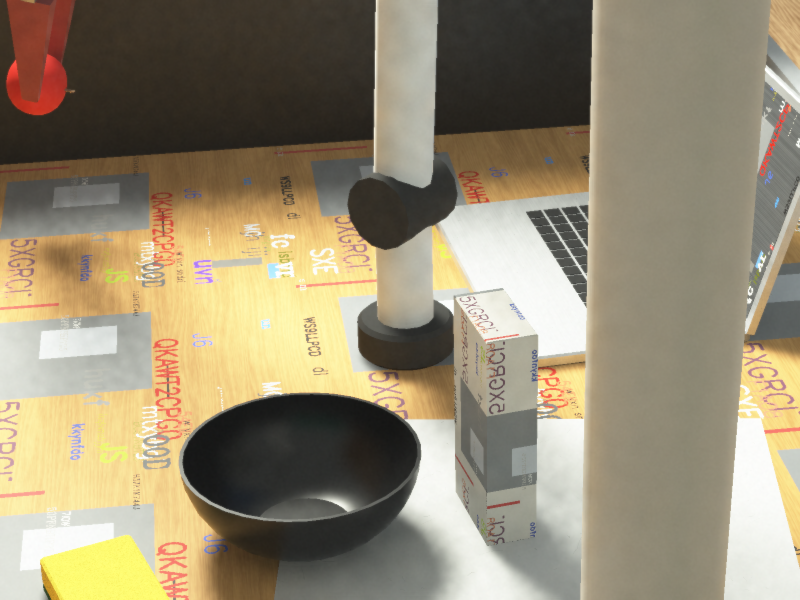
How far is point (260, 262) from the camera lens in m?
1.943

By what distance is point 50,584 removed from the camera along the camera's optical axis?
142.5cm

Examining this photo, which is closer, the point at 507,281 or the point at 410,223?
the point at 410,223

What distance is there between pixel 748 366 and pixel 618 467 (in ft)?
2.489

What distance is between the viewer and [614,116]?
892mm

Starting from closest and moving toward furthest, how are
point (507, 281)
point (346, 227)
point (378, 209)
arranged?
point (378, 209), point (507, 281), point (346, 227)

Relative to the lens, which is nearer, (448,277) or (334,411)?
(334,411)

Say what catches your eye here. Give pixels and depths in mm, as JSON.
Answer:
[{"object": "bowl", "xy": [300, 473], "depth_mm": 1568}]

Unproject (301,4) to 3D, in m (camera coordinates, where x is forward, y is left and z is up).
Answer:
(2.133, 0.108, 0.324)

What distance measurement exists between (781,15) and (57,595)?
420.9 cm

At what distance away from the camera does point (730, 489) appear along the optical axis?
1029mm

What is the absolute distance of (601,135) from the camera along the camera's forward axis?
2.976ft

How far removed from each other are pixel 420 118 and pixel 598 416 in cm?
68.8

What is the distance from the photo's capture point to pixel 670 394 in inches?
38.00

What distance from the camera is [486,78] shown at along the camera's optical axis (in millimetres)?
2199

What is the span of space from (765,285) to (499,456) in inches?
15.96

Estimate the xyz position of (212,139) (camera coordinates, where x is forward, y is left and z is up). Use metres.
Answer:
(2.193, 0.211, 0.181)

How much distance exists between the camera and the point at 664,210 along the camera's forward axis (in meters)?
0.904
